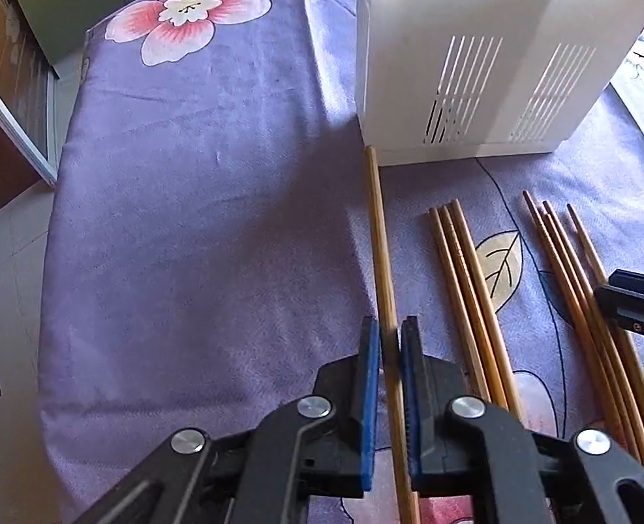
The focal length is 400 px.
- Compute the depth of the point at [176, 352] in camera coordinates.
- I'd say 0.190 m.
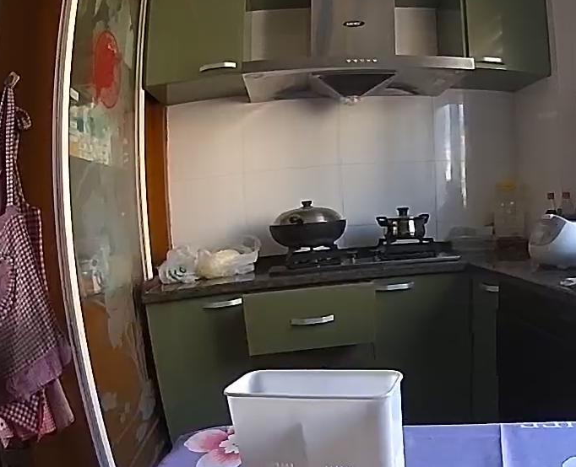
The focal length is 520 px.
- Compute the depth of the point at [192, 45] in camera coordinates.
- I'd say 2.112 m.
